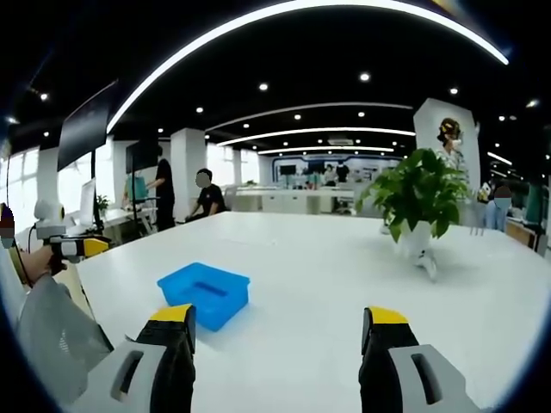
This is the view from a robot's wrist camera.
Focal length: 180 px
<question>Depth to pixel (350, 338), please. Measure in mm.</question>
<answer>225 millimeters</answer>
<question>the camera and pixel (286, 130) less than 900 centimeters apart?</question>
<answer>yes</answer>
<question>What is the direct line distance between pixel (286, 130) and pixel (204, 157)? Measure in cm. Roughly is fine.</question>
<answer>229 centimeters</answer>
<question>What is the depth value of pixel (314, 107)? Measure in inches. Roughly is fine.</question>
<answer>127 inches</answer>
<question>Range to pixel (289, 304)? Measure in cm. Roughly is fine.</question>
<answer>33 centimeters</answer>
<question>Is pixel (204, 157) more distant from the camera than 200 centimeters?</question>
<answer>yes</answer>
